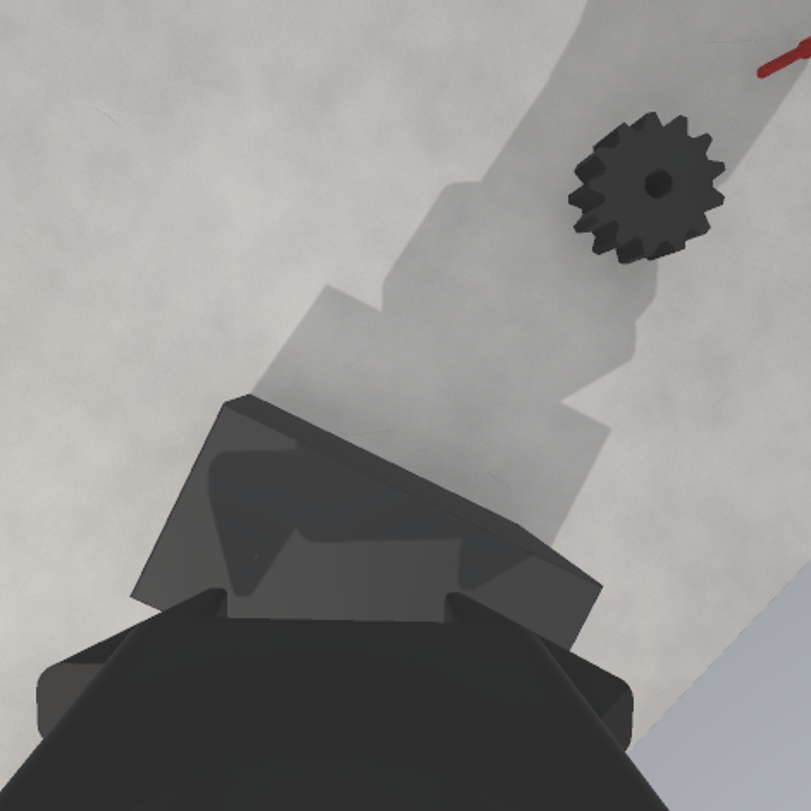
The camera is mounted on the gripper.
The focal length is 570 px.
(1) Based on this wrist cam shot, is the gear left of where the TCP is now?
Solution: no
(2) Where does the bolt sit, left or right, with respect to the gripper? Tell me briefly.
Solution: Right for the bolt.
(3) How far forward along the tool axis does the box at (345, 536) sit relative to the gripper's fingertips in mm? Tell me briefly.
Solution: About 15 mm along the axis.
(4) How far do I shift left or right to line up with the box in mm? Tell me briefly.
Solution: For the box: 3 mm to the right.
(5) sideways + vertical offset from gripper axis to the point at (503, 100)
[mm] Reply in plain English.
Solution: 70 mm to the right and 181 mm up in the tool frame.
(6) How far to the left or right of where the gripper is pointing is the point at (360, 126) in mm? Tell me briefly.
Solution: 10 mm to the right, more or less.
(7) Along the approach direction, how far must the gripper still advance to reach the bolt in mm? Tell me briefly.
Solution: Roughly 93 mm.
